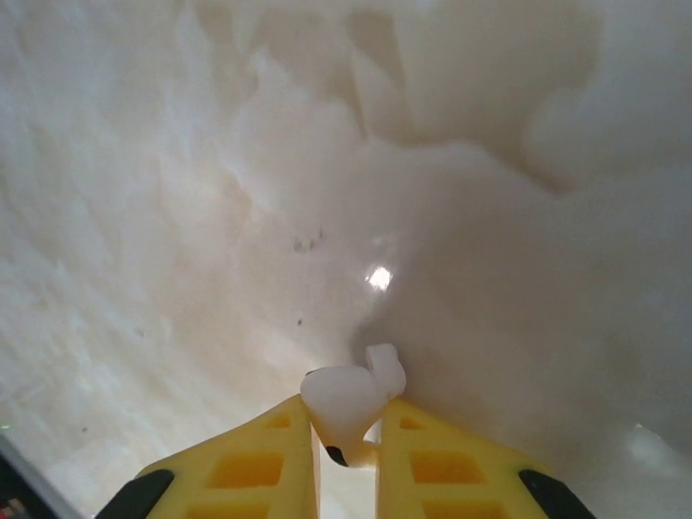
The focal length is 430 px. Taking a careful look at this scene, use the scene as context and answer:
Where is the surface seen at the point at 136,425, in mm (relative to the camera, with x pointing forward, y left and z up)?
(169, 84, -65)

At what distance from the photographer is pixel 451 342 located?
83mm

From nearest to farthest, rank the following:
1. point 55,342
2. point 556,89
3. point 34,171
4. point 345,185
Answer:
point 556,89 → point 345,185 → point 34,171 → point 55,342

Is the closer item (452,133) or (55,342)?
(452,133)

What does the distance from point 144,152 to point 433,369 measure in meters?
0.090

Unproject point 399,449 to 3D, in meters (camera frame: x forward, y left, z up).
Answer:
(0.070, -0.009, -0.031)

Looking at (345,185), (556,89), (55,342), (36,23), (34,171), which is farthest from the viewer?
(55,342)

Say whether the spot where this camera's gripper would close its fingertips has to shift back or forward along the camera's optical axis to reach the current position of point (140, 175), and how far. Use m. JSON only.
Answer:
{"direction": "forward", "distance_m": 0.022}

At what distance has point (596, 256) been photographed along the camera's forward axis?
0.065 meters

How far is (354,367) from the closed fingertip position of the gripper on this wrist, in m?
0.013

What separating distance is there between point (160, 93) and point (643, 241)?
10.3 centimetres

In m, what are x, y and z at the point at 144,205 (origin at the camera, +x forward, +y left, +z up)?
(0.119, 0.057, 0.016)

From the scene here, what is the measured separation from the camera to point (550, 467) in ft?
0.265

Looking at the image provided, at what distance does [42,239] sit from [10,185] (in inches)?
0.91

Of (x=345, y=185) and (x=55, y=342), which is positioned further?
(x=55, y=342)

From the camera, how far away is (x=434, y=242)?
7.8 cm

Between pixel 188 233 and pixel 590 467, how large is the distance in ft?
0.341

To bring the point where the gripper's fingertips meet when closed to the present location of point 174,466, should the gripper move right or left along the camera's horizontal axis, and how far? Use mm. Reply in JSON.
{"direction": "left", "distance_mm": 27}

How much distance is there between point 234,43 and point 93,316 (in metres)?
0.119

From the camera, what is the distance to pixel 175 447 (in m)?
0.157

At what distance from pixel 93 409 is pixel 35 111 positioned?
125 millimetres

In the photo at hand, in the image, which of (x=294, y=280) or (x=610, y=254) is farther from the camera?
(x=294, y=280)

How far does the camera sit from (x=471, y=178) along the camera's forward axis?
71mm

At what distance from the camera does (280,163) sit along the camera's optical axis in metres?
0.090

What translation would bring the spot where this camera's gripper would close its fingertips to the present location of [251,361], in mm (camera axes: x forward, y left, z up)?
(24, 27, 8)

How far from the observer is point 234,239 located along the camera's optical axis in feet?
0.342

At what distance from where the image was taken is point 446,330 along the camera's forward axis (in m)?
0.083
